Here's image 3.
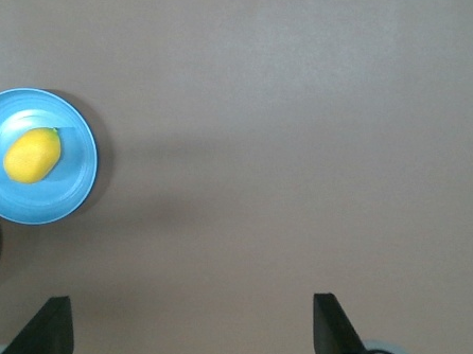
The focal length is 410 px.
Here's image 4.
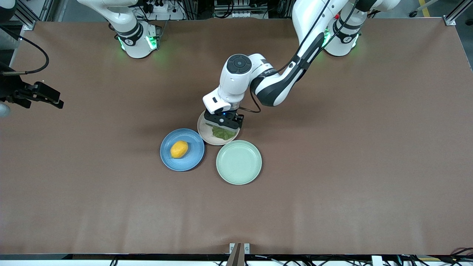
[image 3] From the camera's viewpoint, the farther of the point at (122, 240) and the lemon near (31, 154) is the point at (122, 240).
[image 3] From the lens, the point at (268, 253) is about 612 millimetres away.
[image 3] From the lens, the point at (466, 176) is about 594 millimetres away.
